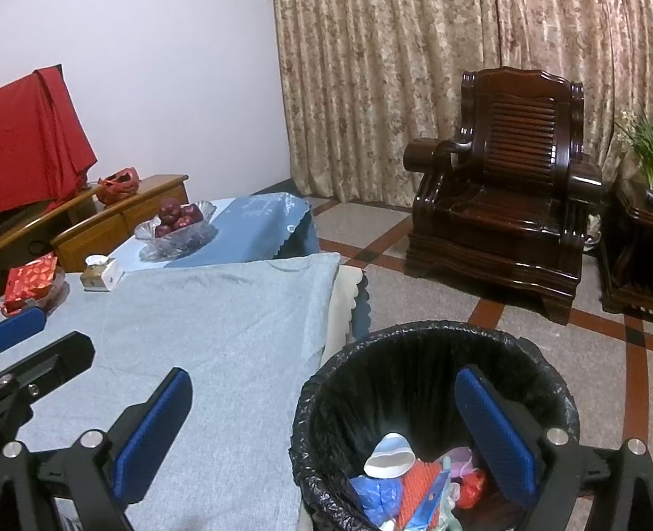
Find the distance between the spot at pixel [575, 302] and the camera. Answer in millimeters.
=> Around 1163 mm
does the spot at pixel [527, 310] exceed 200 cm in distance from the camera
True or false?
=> False
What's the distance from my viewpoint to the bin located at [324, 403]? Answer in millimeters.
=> Around 382 mm
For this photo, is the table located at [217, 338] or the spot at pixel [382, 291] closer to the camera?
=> The table located at [217, 338]
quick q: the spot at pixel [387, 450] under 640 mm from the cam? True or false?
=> True
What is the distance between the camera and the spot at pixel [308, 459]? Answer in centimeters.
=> Around 30.1 cm
